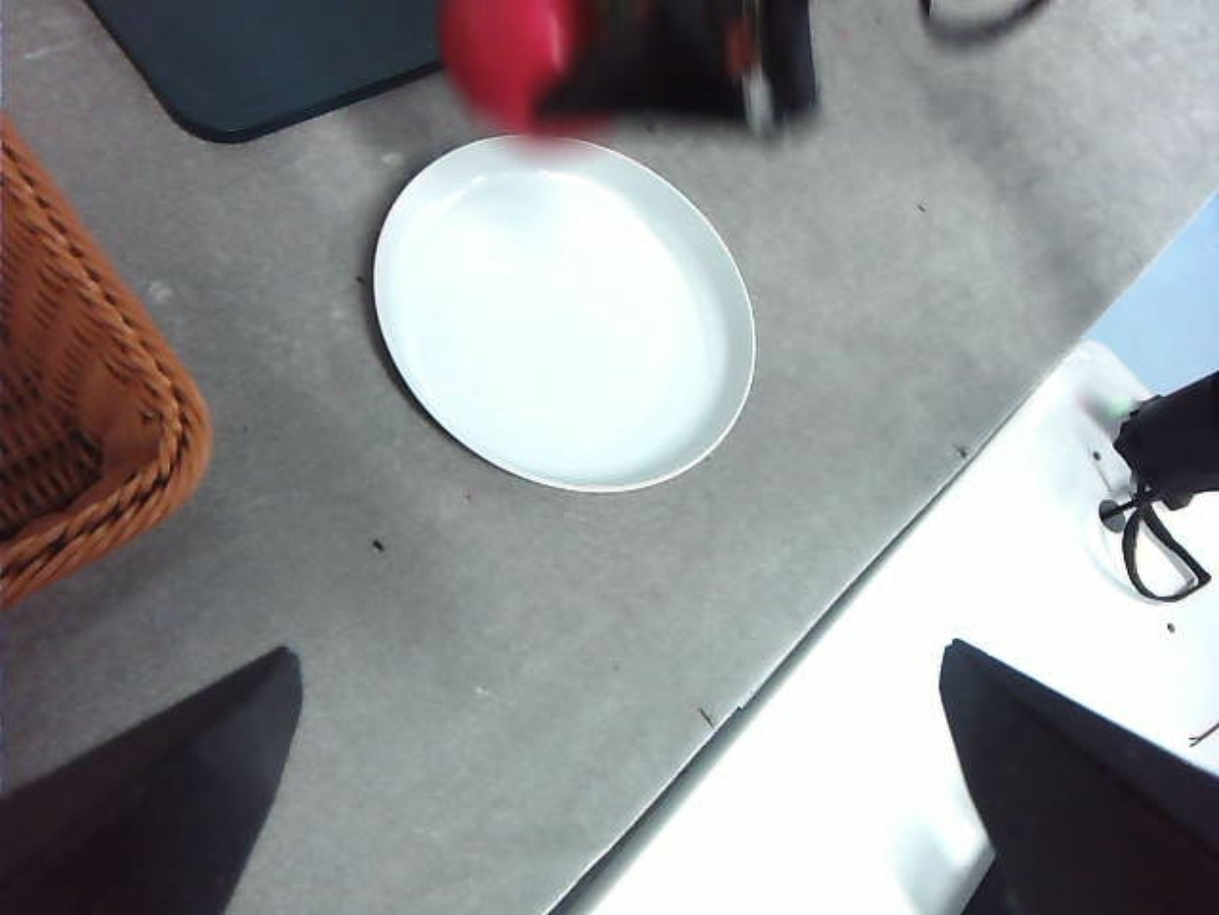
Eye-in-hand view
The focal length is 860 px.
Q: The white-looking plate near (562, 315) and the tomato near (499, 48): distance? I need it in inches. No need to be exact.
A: 6
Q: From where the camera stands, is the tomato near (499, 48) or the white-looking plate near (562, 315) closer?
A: tomato
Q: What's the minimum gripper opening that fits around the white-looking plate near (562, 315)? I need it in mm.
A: 191
